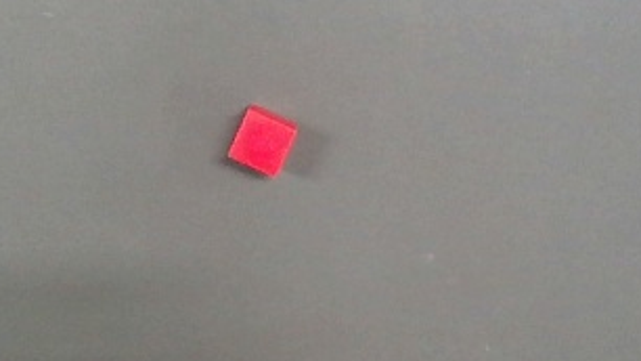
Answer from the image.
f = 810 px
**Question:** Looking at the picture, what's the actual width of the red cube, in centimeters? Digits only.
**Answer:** 4.1

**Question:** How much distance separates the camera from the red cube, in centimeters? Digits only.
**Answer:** 54.6

